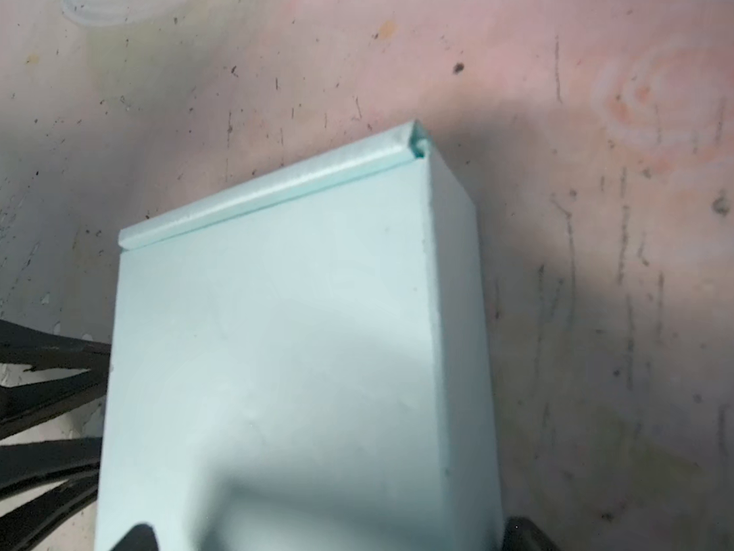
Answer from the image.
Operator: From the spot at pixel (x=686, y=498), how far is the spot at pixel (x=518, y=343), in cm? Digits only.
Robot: 4.2
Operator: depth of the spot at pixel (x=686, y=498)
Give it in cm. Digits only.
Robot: 9.6
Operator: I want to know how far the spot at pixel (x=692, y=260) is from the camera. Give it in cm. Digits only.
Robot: 10.4
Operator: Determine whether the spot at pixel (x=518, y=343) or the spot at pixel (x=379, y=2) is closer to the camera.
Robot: spot at pixel (x=518, y=343)
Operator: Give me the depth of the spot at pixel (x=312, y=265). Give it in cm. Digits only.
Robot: 10.0
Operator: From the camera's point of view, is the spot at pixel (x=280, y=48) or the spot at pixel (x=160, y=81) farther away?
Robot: spot at pixel (x=160, y=81)
